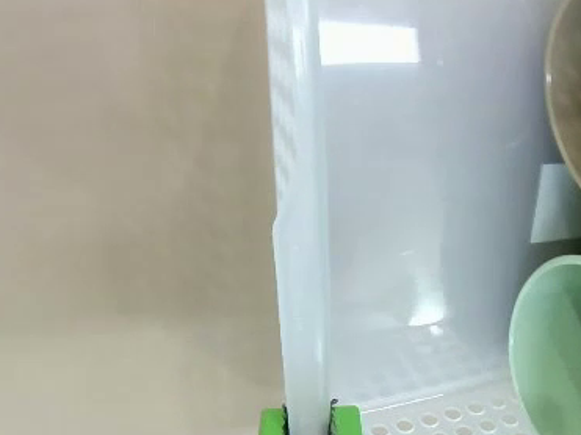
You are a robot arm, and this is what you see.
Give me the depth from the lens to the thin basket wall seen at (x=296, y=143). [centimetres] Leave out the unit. 12
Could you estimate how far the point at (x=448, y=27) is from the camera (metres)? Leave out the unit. 0.19
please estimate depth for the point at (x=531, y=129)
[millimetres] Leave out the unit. 209
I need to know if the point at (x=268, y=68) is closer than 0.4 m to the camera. yes
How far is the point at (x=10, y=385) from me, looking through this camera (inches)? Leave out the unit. 8
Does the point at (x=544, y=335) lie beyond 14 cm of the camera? yes
